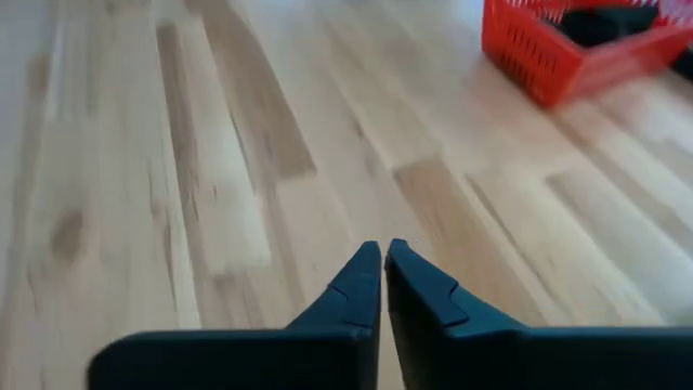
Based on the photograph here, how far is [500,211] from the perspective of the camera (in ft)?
0.715

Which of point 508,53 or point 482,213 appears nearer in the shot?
point 482,213

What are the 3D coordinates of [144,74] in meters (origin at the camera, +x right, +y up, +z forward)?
(-0.176, 0.102, 0.293)

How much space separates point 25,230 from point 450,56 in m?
0.332

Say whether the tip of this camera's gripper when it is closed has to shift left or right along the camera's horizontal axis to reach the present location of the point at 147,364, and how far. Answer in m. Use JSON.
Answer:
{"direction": "left", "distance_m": 0.031}

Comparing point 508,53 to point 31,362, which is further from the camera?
point 508,53

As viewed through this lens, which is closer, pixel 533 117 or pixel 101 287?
pixel 101 287

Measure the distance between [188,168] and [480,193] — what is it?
0.193m

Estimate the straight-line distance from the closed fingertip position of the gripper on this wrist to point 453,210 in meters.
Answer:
0.121

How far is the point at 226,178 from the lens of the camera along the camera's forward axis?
0.758 feet

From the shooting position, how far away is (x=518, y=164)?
0.241 metres

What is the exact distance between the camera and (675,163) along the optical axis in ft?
0.794

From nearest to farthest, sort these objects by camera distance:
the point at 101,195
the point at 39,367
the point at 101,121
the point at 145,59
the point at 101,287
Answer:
1. the point at 39,367
2. the point at 101,287
3. the point at 101,195
4. the point at 101,121
5. the point at 145,59

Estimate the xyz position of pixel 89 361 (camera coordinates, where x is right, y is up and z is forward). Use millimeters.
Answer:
(-127, -80, 167)

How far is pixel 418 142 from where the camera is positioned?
251mm

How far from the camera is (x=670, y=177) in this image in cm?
23.5

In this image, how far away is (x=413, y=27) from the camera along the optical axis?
1.103 feet

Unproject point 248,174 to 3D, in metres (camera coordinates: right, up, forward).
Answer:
(-0.069, 0.014, 0.233)

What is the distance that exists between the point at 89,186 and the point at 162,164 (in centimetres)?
4.6

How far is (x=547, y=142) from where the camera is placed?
0.827 ft

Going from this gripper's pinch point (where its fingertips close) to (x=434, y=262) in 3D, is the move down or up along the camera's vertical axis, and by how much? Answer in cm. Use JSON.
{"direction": "down", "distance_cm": 1.9}

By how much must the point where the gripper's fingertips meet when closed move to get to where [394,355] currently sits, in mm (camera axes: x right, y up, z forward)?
(10, -60, 62)

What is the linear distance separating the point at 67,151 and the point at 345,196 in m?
0.199

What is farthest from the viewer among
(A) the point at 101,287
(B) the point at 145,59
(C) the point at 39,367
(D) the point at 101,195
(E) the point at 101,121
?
(B) the point at 145,59

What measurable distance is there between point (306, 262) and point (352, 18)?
25.9 centimetres

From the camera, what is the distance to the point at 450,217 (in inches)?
8.49

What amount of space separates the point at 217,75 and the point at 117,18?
0.148 m
